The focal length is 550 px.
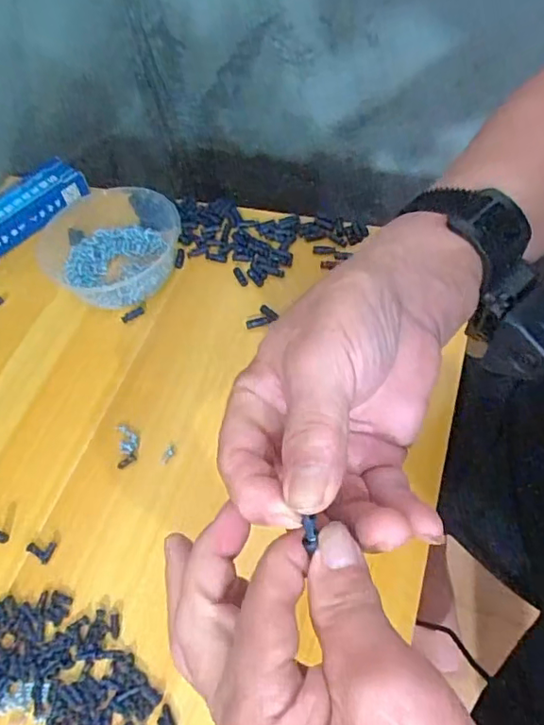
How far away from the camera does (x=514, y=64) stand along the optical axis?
786 millimetres

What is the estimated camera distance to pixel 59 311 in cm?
55.4

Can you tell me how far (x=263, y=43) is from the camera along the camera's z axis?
817 millimetres

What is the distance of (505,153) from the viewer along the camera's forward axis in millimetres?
276

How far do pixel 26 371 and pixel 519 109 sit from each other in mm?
460

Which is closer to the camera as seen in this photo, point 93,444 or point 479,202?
point 479,202

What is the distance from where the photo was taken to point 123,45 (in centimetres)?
81.2

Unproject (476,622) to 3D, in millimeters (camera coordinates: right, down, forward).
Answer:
(308, 393, 835)

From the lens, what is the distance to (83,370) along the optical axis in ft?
1.741

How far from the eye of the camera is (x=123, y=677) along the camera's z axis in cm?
38.1

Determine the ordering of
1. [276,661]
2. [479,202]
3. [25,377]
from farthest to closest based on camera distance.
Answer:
[25,377], [479,202], [276,661]

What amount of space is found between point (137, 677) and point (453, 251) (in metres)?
0.344

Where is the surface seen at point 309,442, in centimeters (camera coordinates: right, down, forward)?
(1.4, 2.9, 20.3)

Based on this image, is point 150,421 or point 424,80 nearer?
point 150,421

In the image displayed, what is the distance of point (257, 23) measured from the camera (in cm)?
79.2

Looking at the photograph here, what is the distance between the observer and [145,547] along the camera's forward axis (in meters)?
0.426

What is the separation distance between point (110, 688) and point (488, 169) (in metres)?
0.399

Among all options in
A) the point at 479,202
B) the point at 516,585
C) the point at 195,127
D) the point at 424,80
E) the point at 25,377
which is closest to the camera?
the point at 479,202

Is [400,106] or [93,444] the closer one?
[93,444]

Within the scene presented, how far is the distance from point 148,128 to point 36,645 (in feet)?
2.615

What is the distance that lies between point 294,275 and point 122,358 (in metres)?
0.188

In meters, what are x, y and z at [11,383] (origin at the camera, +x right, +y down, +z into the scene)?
(-0.247, 0.020, 0.526)

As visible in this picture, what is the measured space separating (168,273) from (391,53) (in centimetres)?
48.8
